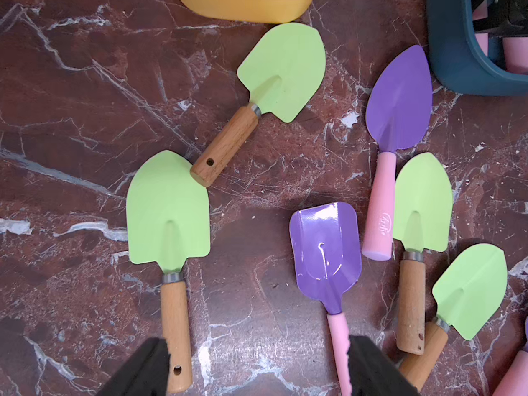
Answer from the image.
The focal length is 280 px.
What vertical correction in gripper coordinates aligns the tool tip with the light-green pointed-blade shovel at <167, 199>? Down: 0.037 m
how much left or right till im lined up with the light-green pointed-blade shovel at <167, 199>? Left: 0.083 m
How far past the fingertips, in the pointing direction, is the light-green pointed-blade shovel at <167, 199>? Around 0.171 m
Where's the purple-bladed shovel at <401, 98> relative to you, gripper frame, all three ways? Right: 0.156 m / up: 0.036 m / forward: 0.249 m
